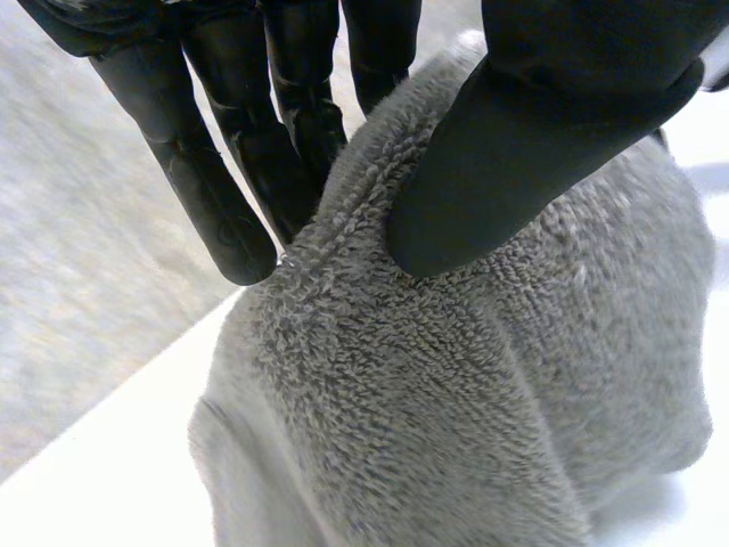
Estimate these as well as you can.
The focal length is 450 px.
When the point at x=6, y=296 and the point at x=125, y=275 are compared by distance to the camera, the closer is the point at x=6, y=296.
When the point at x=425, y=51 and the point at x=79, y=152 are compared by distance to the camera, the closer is the point at x=79, y=152.
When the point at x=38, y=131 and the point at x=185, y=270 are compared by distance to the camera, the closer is the point at x=38, y=131.
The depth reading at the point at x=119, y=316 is 25.8 in.
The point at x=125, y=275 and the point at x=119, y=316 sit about 2.4 in from each other.
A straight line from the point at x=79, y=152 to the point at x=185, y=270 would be 8.6 in long.
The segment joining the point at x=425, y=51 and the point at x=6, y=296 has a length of 36.3 in.
